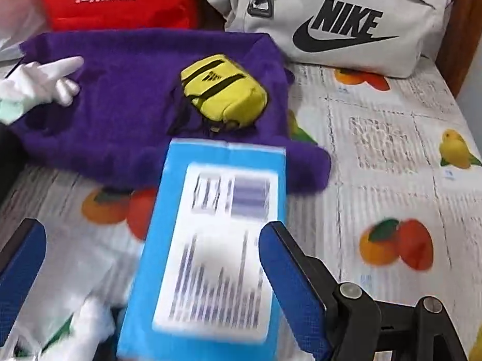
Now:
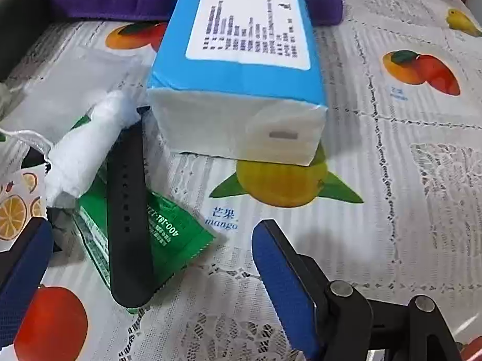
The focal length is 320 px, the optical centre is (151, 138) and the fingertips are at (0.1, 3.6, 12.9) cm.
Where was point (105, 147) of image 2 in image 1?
out of view
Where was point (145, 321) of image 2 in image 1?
out of view
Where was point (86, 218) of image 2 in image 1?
out of view
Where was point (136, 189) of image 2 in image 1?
out of view
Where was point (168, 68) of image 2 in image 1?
[136, 334]
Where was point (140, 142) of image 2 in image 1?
[114, 358]
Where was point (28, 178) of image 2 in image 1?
out of view
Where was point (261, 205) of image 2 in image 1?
out of view
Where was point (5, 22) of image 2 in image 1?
out of view
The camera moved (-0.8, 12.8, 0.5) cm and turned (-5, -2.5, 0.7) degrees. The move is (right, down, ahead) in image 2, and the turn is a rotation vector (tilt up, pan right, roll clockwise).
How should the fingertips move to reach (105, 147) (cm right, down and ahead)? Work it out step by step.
In image 1: out of view, so can't triangulate
Depth ≈ 17.3 cm
Right of the camera = (x - centre x) * depth / focal length = (105 - 151) * 17.3 / 320 = -2.5 cm
Down from the camera = (y - centre y) * depth / focal length = (147 - 138) * 17.3 / 320 = 0.5 cm
Offset = (right, down, depth) - fingertips = (-2.5, 0.5, 17.3) - (0.1, 3.6, 12.9) = (-2.6, -3.1, 4.4) cm
If I closed now, would that point be between the fingertips? no
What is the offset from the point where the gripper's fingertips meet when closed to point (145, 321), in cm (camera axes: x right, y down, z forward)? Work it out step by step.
In image 1: out of view, so can't triangulate
Depth ≈ 13.3 cm
Right of the camera ≈ -0.3 cm
Down from the camera ≈ 8.6 cm
Offset = (right, down, depth) - fingertips = (-0.3, 8.6, 13.3) - (0.1, 3.6, 12.9) = (-0.4, 5.0, 0.4) cm
If I closed now, would that point be between the fingertips? no
